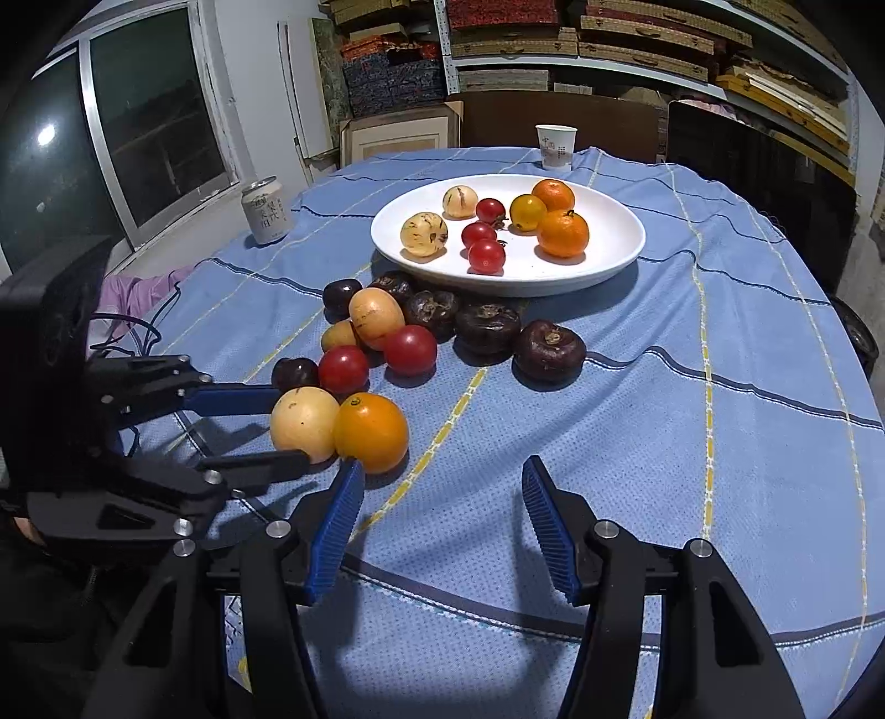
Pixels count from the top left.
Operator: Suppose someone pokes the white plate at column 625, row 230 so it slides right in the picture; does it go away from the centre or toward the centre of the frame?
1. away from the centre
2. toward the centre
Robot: 1
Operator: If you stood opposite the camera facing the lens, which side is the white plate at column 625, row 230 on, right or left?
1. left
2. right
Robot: 1
